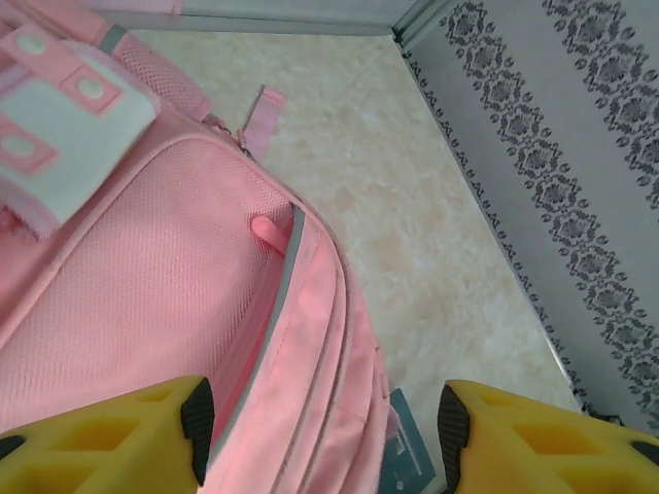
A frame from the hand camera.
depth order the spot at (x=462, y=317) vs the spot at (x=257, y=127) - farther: The spot at (x=462, y=317)
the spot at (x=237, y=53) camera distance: 0.447 metres
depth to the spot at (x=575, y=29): 0.547 metres
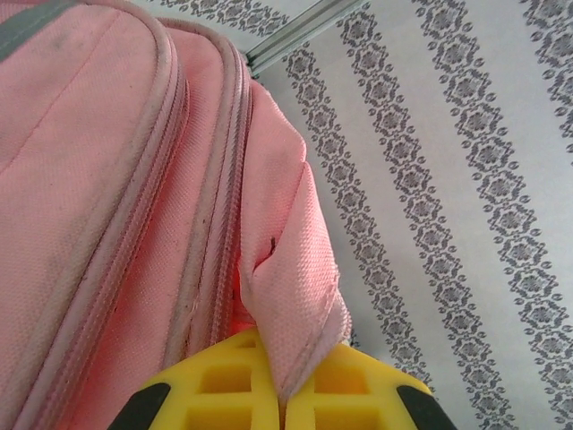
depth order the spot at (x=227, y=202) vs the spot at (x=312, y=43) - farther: The spot at (x=312, y=43)
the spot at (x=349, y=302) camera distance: 0.813 metres
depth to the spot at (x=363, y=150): 0.718 metres
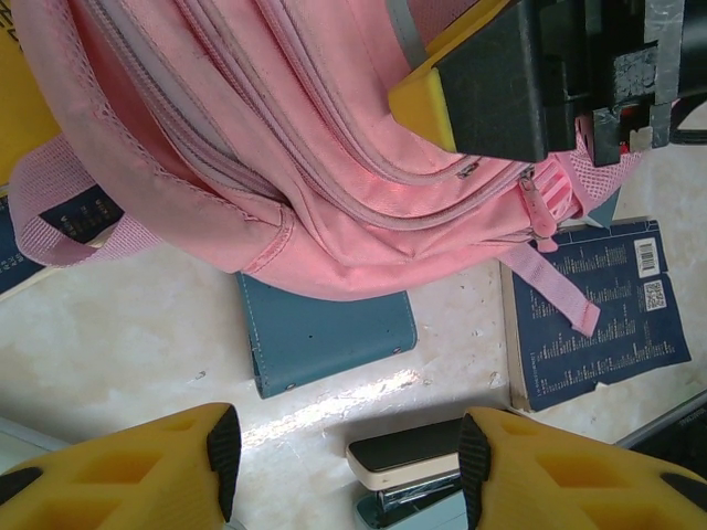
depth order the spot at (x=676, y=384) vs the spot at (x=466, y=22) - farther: The spot at (x=676, y=384)
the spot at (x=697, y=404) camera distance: 0.440 metres
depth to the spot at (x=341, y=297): 0.238 metres
